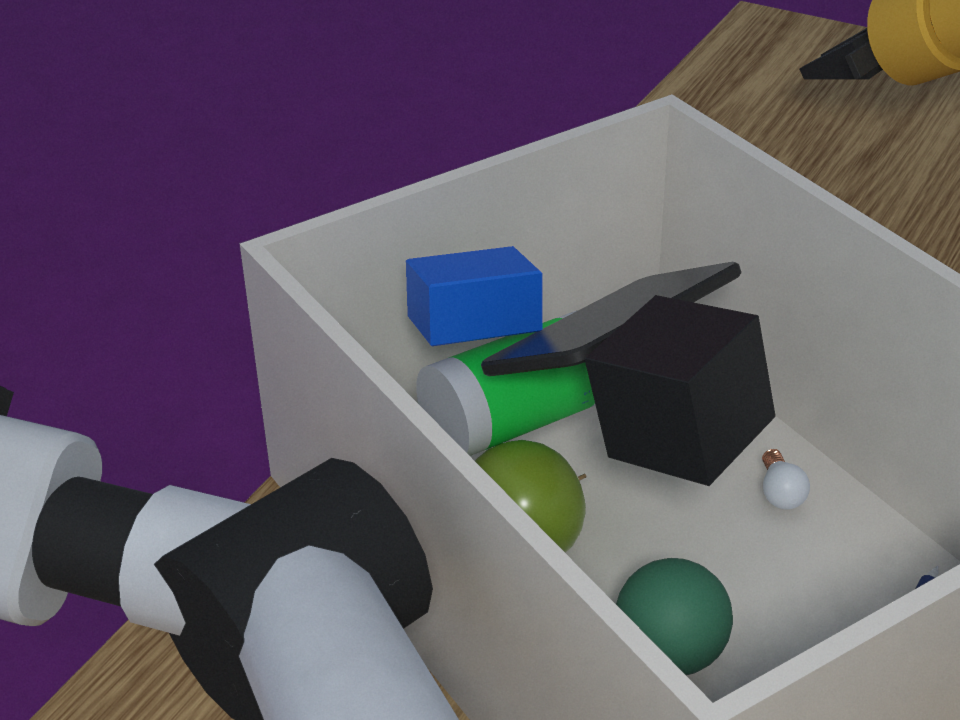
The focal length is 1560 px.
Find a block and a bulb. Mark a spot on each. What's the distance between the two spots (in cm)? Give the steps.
Block: pixel (474, 295), depth ≈ 83.6 cm
Bulb: pixel (784, 481), depth ≈ 90.1 cm
Gap across the image ≈ 20.8 cm
Depth gap = 90.1 - 83.6 = 6.5 cm
Distance = sqrt(gap across the image^2 + depth gap^2) = sqrt(20.8^2 + 6.5^2) = 21.8 cm
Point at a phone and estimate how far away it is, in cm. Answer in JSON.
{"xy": [604, 320], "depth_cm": 82.9}
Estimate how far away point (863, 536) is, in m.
0.899
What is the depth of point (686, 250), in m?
1.007
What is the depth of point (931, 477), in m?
0.877
